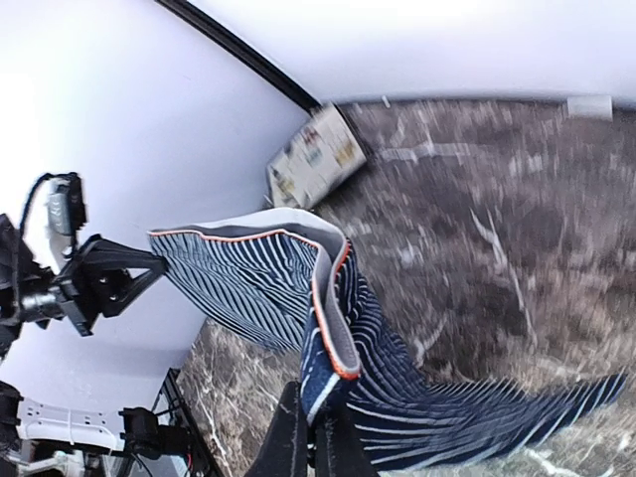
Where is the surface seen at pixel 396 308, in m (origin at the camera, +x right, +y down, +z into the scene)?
(0.105, 0.085, 0.396)

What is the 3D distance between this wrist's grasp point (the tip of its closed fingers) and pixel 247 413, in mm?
476

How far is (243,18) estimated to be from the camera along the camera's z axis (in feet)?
1.806

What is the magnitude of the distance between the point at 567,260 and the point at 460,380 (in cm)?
16.2

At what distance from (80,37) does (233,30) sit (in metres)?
0.314

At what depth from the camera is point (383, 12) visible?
0.389 meters

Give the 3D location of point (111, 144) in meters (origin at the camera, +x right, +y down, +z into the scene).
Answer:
(-0.382, -0.181, 0.568)

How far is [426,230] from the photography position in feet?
1.345

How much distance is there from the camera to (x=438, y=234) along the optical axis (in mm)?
396

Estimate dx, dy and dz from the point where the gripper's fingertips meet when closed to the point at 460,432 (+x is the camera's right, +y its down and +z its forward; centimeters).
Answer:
(14.5, 13.5, 17.5)

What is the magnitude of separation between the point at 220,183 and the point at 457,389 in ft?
1.990

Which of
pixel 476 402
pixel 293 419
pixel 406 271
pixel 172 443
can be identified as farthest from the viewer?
pixel 172 443

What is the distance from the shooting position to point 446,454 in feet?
0.877

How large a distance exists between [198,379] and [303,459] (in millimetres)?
666

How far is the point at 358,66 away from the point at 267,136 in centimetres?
28.5

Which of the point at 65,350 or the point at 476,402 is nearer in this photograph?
the point at 476,402

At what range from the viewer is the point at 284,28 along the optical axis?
0.534 metres

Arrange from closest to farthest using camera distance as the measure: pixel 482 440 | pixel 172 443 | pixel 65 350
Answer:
pixel 482 440 < pixel 172 443 < pixel 65 350

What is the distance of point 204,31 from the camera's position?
0.595 meters

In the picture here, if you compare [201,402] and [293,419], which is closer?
[293,419]

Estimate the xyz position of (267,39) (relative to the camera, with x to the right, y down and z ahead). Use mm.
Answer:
(-82, -396, 596)

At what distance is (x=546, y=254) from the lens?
0.288 meters

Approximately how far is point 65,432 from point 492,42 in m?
0.855

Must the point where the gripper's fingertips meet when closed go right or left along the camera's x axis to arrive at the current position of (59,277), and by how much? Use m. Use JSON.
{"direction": "left", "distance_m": 0.222}

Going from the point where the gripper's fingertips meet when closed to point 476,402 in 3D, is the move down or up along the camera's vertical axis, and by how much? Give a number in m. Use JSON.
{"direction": "down", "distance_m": 0.108}

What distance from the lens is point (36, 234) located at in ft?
1.658

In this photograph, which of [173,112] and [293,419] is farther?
[173,112]
